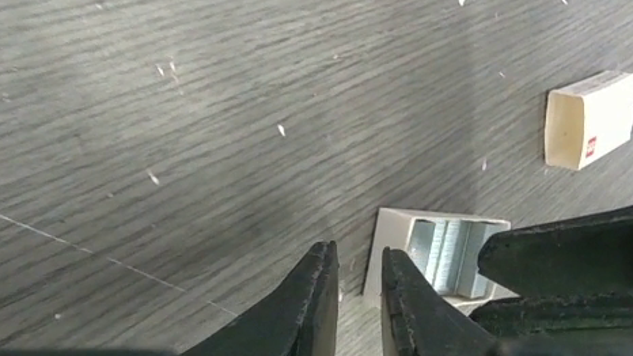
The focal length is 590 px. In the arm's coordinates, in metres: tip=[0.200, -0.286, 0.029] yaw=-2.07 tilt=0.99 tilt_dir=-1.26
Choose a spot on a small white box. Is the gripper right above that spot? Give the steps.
Small white box: at (592, 103)
Where the gripper would land: (311, 244)
Error right in the picture ≈ 0.132 m
Error up in the picture ≈ 0.032 m
Picture right, in the arm's axes = (cos(yaw), sin(yaw)) = (cos(-2.07), sin(-2.07)) = (-0.479, -0.878)
Picture up, in the arm's axes = (-sin(yaw), cos(yaw)) = (0.878, -0.479)
Move = error right · picture right + error up · picture up = 0.132 · (-0.479, -0.878) + 0.032 · (0.878, -0.479) = (-0.035, -0.131) m
New position = tip + move = (0.200, -0.286) + (-0.035, -0.131) = (0.165, -0.417) m
Length of the move = √((-0.035)² + (-0.131)²) = 0.136 m
Lined up (within 0.02 m)? 0.136 ≥ 0.02, so no
